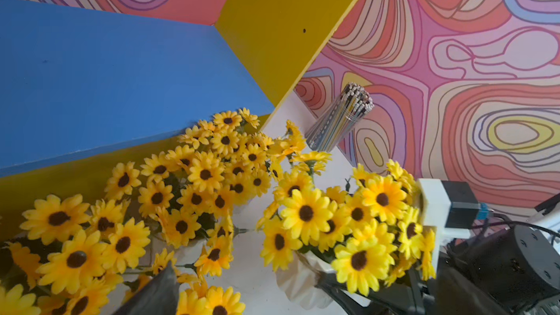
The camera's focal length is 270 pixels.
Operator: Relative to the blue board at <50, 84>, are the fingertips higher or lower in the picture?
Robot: Lower.
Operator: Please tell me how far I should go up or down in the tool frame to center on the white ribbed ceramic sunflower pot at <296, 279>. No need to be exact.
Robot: Down: 6in.
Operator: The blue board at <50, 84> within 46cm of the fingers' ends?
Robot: Yes.
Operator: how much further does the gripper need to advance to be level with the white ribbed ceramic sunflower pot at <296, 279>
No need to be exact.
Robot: 4in.
